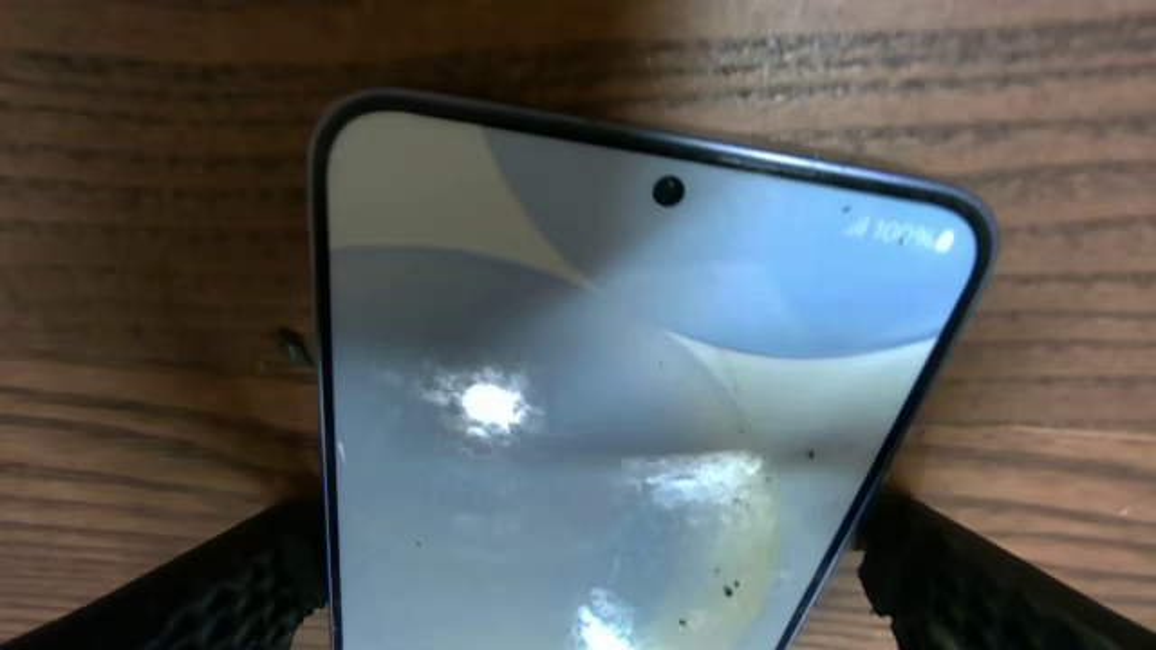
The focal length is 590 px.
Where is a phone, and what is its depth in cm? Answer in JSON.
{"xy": [643, 313], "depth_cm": 7.2}
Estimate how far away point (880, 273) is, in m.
0.072
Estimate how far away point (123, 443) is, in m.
0.088
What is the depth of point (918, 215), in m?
0.070
